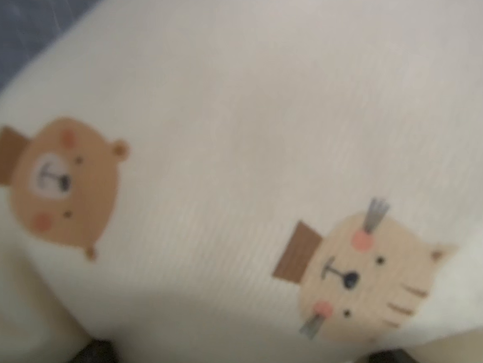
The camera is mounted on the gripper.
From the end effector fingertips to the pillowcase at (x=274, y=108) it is 7 cm.
